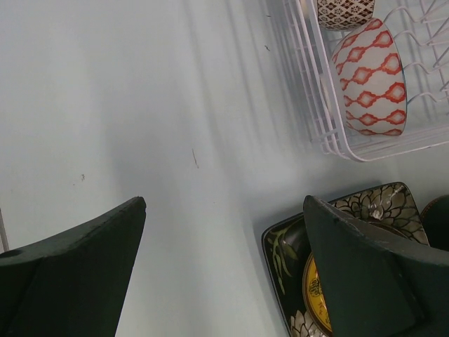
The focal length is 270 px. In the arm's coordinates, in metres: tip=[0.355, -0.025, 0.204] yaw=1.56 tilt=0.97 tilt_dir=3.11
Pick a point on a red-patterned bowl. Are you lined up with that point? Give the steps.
Red-patterned bowl: at (365, 57)
Spot straight below the gripper: (221, 197)
Offset right in the image ~ 0.129 m
Offset up in the image ~ 0.124 m
Image right, in the arm's axes = (cos(yaw), sin(yaw)) = (cos(1.56), sin(1.56)) = (0.011, 1.000)
Image up, in the arm's axes = (-sin(yaw), cos(yaw)) = (-1.000, 0.011)
Move = offset right * image right + offset up * image up = 0.129 * (0.011, 1.000) + 0.124 * (-1.000, 0.011) = (-0.123, 0.130) m
Goal = tip + move = (0.355, -0.025) + (-0.123, 0.130) = (0.232, 0.105) m
Distance to move = sqrt((-0.123)**2 + 0.130**2) = 0.179 m
Lined up (within 0.02 m)? 0.179 >= 0.02, so no
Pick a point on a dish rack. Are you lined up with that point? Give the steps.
Dish rack: at (417, 22)
Spot straight below the gripper: (221, 197)
Offset right in the image ~ 0.267 m
Offset up in the image ~ 0.235 m
Image right, in the arm's axes = (cos(yaw), sin(yaw)) = (cos(1.56), sin(1.56)) = (0.011, 1.000)
Image up, in the arm's axes = (-sin(yaw), cos(yaw)) = (-1.000, 0.011)
Move = offset right * image right + offset up * image up = 0.267 * (0.011, 1.000) + 0.235 * (-1.000, 0.011) = (-0.232, 0.270) m
Goal = tip + move = (0.355, -0.025) + (-0.232, 0.270) = (0.123, 0.245) m
Distance to move = sqrt((-0.232)**2 + 0.270**2) = 0.356 m
Lined up (within 0.02 m)? 0.356 >= 0.02, so no
